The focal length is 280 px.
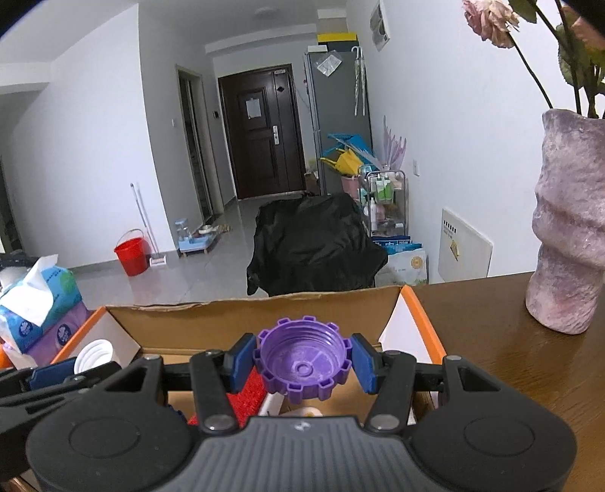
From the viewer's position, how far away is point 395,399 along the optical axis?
6.6cm

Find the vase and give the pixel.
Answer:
(567,235)

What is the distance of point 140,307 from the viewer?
0.261m

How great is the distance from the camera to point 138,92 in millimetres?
1776

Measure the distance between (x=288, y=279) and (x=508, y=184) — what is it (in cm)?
92.5

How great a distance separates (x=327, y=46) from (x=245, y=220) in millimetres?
2189

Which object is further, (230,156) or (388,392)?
(230,156)

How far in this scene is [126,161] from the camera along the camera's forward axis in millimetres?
2057

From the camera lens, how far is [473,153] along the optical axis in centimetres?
79.2

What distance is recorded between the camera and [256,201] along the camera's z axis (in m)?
4.122

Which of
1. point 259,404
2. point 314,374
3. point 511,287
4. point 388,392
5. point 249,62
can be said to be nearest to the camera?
point 388,392

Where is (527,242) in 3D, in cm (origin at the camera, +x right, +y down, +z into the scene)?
(60.8, -8.5, 58.4)

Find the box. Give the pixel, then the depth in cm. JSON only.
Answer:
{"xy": [265, 314], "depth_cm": 25.4}

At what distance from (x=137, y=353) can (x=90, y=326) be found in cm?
7.1

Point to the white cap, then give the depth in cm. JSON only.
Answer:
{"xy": [93, 356], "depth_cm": 16.5}

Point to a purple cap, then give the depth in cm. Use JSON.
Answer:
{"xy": [303, 365], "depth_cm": 13.7}

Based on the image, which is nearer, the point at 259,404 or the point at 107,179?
the point at 259,404

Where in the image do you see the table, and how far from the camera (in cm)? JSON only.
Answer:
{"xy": [511, 341], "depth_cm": 23.5}

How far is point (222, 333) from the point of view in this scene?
269 millimetres

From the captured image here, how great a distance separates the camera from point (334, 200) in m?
1.276

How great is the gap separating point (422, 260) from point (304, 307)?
4.273 feet

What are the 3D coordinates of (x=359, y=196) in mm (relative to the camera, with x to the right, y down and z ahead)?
(391, -540, 1905)
